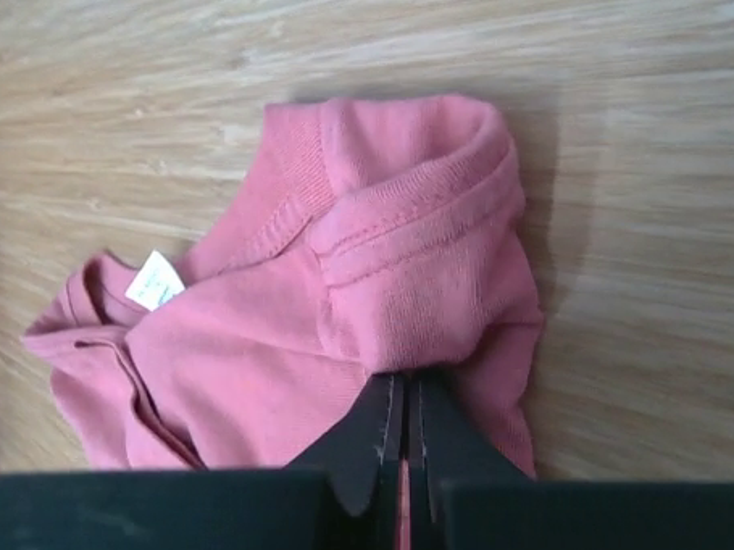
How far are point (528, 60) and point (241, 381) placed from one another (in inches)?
4.91

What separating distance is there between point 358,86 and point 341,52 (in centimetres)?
1.1

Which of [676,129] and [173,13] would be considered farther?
[173,13]

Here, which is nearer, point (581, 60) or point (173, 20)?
point (581, 60)

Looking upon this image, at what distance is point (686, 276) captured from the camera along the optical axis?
0.11 meters

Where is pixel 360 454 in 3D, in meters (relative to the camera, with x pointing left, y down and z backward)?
(0.001, 0.025, -0.089)

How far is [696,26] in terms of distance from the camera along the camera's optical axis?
104 mm

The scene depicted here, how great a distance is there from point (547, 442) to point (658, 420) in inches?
1.01

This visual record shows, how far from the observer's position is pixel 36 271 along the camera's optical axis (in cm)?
35.7

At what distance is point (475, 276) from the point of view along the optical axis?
5.00 inches

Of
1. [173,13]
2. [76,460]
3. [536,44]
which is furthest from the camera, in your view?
[76,460]

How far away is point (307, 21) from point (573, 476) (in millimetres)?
134

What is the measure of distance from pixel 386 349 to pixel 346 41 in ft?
0.27

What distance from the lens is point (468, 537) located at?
3.2cm

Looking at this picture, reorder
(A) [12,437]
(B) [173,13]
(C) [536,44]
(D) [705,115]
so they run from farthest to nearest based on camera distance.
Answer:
(A) [12,437]
(B) [173,13]
(C) [536,44]
(D) [705,115]

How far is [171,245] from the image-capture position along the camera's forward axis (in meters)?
0.24

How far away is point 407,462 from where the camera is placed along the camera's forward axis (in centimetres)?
8.9

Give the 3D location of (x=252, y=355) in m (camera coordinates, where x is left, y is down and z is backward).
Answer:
(0.034, 0.024, -0.192)

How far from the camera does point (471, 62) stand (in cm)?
13.8

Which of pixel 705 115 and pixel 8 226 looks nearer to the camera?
pixel 705 115

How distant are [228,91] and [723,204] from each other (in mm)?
153

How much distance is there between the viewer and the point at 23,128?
1.135 feet

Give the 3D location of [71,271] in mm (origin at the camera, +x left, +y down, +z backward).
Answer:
(142, -1, -318)
